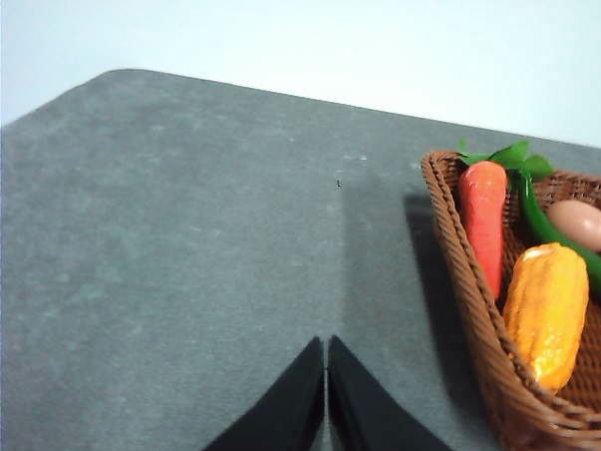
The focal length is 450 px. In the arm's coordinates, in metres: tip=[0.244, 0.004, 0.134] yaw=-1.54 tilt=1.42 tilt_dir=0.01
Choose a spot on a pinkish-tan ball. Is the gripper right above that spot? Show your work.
Pinkish-tan ball: at (580, 225)
Where the gripper would land: below the image
Offset right in the image ≈ 0.228 m
Offset up in the image ≈ 0.254 m
Image right, in the arm's axes = (cos(yaw), sin(yaw)) = (cos(-1.54), sin(-1.54)) = (0.031, -1.000)
Image up, in the arm's axes = (-sin(yaw), cos(yaw)) = (1.000, 0.031)
Move = offset right × image right + offset up × image up = 0.228 × (0.031, -1.000) + 0.254 × (1.000, 0.031) = (0.261, -0.220) m
Target = tip + move = (0.244, 0.004) + (0.261, -0.220) = (0.505, -0.216) m
Length of the move = √(0.261² + (-0.220)²) = 0.341 m
Lined up (within 0.02 m)? 0.341 ≥ 0.02, so no
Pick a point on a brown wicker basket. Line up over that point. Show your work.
Brown wicker basket: at (468, 300)
Where the gripper would land: below the image
Offset right in the image ≈ 0.085 m
Offset up in the image ≈ 0.107 m
Image right, in the arm's axes = (cos(yaw), sin(yaw)) = (cos(-1.54), sin(-1.54)) = (0.031, -1.000)
Image up, in the arm's axes = (-sin(yaw), cos(yaw)) = (1.000, 0.031)
Move = offset right × image right + offset up × image up = 0.085 × (0.031, -1.000) + 0.107 × (1.000, 0.031) = (0.110, -0.082) m
Target = tip + move = (0.244, 0.004) + (0.110, -0.082) = (0.354, -0.078) m
Length of the move = √(0.110² + (-0.082)²) = 0.137 m
Lined up before moving (within 0.02 m)? 0.137 ≥ 0.02, so no
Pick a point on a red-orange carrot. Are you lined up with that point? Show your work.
Red-orange carrot: at (485, 214)
Where the gripper would land: below the image
Offset right in the image ≈ 0.133 m
Offset up in the image ≈ 0.228 m
Image right, in the arm's axes = (cos(yaw), sin(yaw)) = (cos(-1.54), sin(-1.54)) = (0.031, -1.000)
Image up, in the arm's axes = (-sin(yaw), cos(yaw)) = (1.000, 0.031)
Move = offset right × image right + offset up × image up = 0.133 × (0.031, -1.000) + 0.228 × (1.000, 0.031) = (0.232, -0.126) m
Target = tip + move = (0.244, 0.004) + (0.232, -0.126) = (0.476, -0.122) m
Length of the move = √(0.232² + (-0.126)²) = 0.264 m
Lined up (within 0.02 m)? 0.264 ≥ 0.02, so no
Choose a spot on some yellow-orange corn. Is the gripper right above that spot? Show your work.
Yellow-orange corn: at (547, 312)
Where the gripper would land: below the image
Offset right in the image ≈ 0.134 m
Offset up in the image ≈ 0.112 m
Image right, in the arm's axes = (cos(yaw), sin(yaw)) = (cos(-1.54), sin(-1.54)) = (0.031, -1.000)
Image up, in the arm's axes = (-sin(yaw), cos(yaw)) = (1.000, 0.031)
Move = offset right × image right + offset up × image up = 0.134 × (0.031, -1.000) + 0.112 × (1.000, 0.031) = (0.116, -0.131) m
Target = tip + move = (0.244, 0.004) + (0.116, -0.131) = (0.360, -0.127) m
Length of the move = √(0.116² + (-0.131)²) = 0.175 m
Lined up (within 0.02 m)? 0.175 ≥ 0.02, so no
